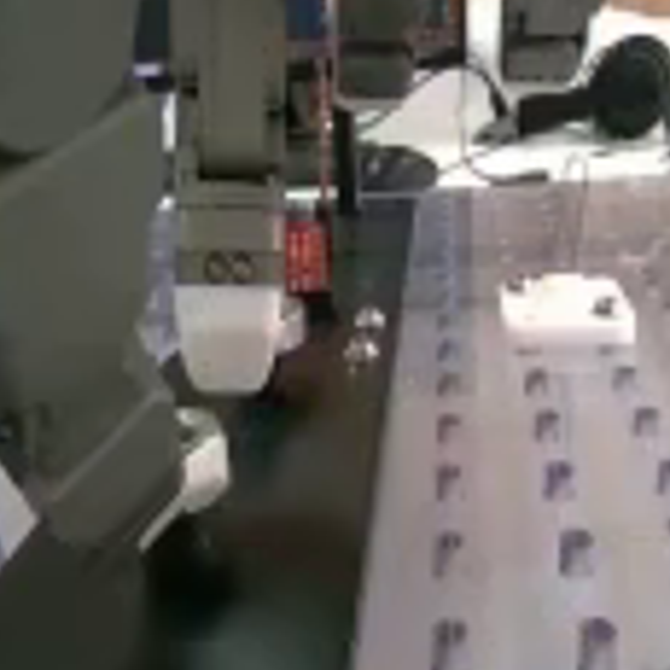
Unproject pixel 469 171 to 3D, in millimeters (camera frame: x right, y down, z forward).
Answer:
(150, -137, 892)

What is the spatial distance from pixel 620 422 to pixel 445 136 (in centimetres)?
96.7

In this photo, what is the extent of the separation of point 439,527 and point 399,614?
26 mm

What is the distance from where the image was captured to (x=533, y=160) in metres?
0.93

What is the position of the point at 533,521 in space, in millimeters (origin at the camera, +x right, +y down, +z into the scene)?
(40, 29, 161)

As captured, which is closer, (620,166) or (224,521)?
(224,521)

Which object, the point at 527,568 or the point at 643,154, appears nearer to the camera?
the point at 527,568

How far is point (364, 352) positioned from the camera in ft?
0.74

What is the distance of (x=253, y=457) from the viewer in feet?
0.59

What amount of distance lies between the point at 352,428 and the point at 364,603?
0.162 ft

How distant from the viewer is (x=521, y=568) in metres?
0.15

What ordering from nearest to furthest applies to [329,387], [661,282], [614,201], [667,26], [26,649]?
1. [26,649]
2. [329,387]
3. [661,282]
4. [614,201]
5. [667,26]

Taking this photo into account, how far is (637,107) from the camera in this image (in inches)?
38.55

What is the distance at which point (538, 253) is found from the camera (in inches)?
12.98

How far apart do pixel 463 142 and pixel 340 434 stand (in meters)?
0.93

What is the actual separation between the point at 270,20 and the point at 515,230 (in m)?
0.25

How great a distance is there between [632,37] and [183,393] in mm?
941

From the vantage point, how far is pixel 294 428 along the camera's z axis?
0.19 metres

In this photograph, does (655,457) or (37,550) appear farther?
(655,457)

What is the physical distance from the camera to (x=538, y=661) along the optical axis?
12.6cm

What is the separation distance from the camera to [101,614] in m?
0.14

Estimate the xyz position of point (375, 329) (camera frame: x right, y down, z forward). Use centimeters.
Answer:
(1.3, -0.1, 24.4)

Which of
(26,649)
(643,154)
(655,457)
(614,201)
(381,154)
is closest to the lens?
(26,649)
